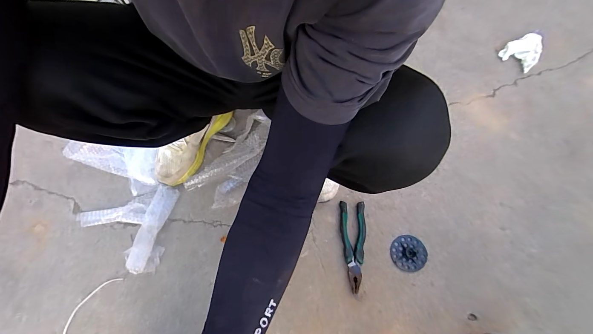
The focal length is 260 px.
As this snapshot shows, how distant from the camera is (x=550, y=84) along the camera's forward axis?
0.625 metres

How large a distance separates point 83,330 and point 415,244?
74.0 centimetres

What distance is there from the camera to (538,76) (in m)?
0.668

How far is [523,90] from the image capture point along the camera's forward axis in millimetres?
671

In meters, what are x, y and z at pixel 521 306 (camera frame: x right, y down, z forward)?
(0.458, 0.285, 0.537)

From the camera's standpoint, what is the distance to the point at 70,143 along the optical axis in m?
0.652

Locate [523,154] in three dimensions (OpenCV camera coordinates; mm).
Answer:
(567, -30, 658)

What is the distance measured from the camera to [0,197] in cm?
23.1

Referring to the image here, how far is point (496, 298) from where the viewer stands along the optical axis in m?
0.544

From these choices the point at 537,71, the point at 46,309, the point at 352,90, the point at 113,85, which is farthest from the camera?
the point at 537,71

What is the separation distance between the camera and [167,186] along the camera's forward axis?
0.636 metres

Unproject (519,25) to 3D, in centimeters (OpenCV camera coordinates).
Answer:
(61.0, -38.7, 72.2)

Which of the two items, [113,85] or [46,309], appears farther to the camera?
[46,309]

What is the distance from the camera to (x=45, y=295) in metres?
0.581

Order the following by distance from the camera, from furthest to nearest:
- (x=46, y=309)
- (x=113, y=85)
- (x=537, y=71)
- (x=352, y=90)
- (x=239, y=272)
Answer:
(x=537, y=71), (x=46, y=309), (x=113, y=85), (x=239, y=272), (x=352, y=90)

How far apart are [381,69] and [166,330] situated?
645 millimetres

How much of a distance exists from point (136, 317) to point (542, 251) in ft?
2.922

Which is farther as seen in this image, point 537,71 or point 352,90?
point 537,71

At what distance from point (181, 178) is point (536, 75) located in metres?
0.928

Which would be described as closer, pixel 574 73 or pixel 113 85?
pixel 113 85

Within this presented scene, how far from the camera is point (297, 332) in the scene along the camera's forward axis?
544mm

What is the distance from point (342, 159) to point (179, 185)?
20.50 inches

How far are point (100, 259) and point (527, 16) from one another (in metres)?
1.283
